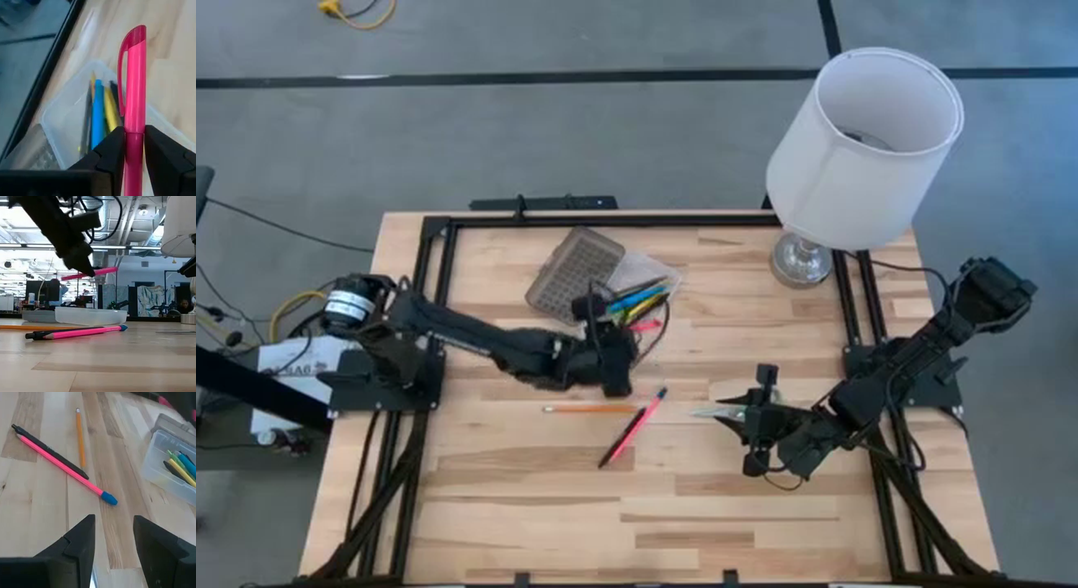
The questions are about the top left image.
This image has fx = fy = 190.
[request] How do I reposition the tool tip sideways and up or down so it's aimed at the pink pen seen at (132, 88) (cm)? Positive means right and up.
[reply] [+0, +3]
